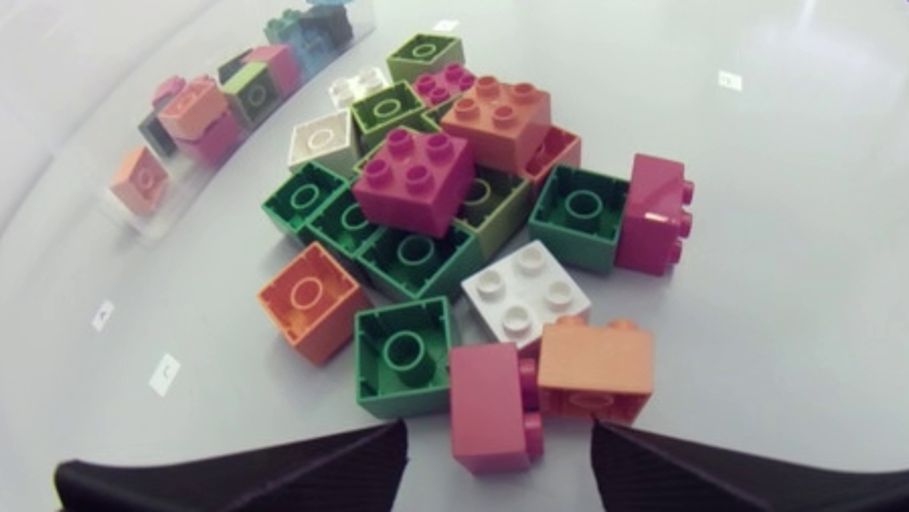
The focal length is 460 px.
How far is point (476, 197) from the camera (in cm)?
17.6
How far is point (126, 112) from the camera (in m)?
0.16
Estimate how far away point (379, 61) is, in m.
0.27
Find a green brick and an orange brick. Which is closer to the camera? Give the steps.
Green brick: at (401, 332), depth ≈ 14.6 cm
Orange brick: at (594, 359), depth ≈ 12.2 cm
Comparison: 12.2 < 14.6
Answer: orange brick
